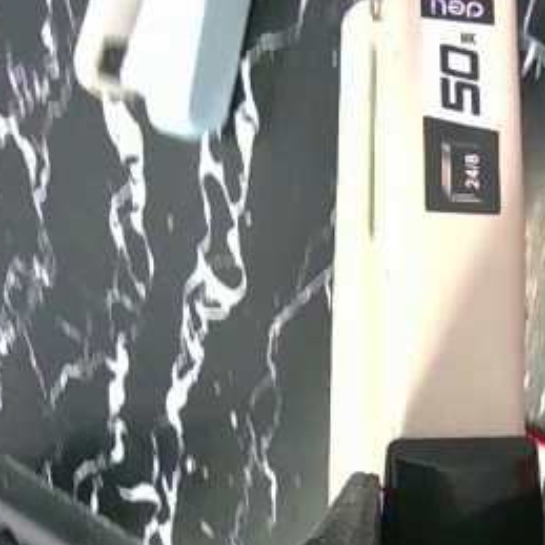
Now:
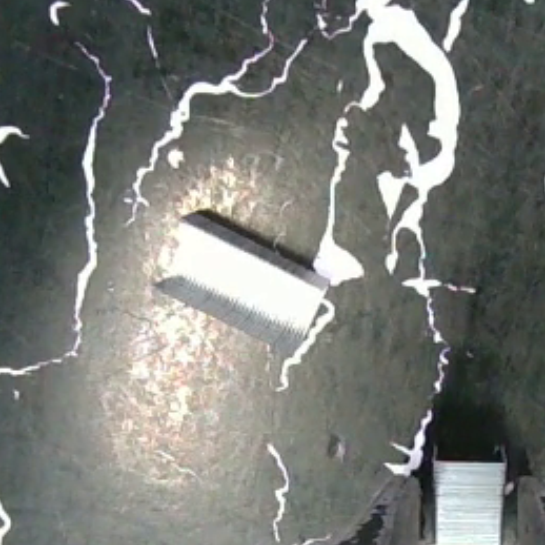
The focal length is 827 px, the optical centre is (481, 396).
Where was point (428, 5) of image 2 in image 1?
out of view
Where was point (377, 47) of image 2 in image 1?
out of view
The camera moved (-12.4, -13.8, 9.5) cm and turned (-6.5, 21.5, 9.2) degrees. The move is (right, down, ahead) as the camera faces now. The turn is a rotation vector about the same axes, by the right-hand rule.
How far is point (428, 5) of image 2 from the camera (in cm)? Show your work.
In image 1: out of view, so can't triangulate
Depth ~ 12.7 cm
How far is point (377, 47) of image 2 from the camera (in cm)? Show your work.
In image 1: out of view, so can't triangulate
Depth ~ 12.9 cm
